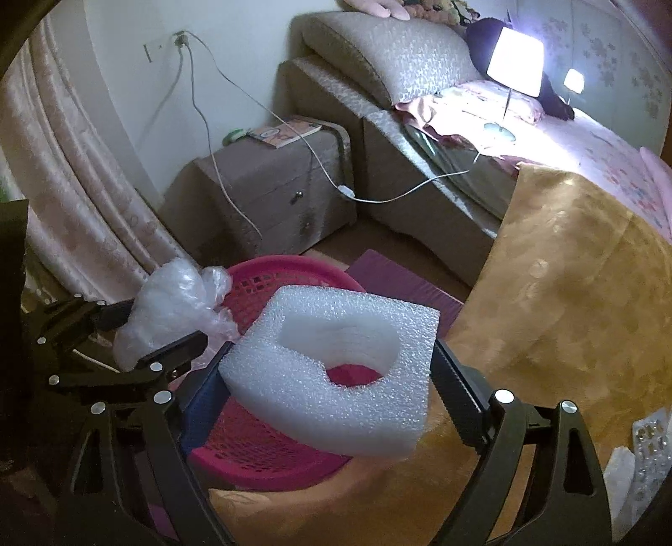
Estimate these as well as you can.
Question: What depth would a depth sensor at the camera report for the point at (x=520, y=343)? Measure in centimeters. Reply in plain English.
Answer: It's about 11.2 centimetres away.

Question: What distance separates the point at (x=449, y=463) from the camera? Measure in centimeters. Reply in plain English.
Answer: 8.5 centimetres from the camera.

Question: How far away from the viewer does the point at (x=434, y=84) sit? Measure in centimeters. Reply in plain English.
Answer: Around 73.7 centimetres.

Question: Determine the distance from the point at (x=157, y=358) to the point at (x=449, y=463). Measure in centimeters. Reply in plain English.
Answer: Estimated: 15.1 centimetres.

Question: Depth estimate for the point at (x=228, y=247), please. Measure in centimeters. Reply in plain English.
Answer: Estimated at 107.4 centimetres.

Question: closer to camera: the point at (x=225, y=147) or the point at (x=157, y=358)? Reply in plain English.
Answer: The point at (x=157, y=358) is closer.

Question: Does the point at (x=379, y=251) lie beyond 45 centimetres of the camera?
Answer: yes

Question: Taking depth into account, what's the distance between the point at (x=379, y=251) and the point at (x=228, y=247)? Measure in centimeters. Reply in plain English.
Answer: Straight line: 64.7 centimetres.

